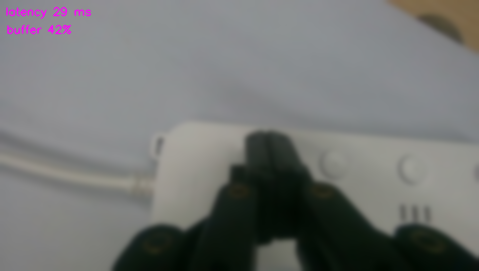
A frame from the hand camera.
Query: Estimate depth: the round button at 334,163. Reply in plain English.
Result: Roughly 12.8 centimeters from the viewpoint.
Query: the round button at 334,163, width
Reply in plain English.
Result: Looks like 1.5 centimeters.
